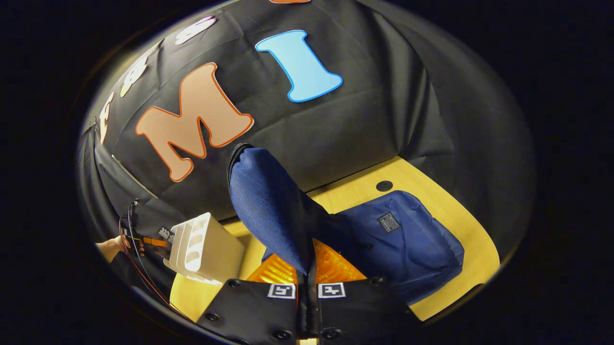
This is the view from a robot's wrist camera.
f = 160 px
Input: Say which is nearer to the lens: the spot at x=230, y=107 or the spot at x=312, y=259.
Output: The spot at x=312, y=259 is closer.
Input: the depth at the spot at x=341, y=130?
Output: 408 mm, roughly.
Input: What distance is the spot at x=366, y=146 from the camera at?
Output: I'd say 450 mm.
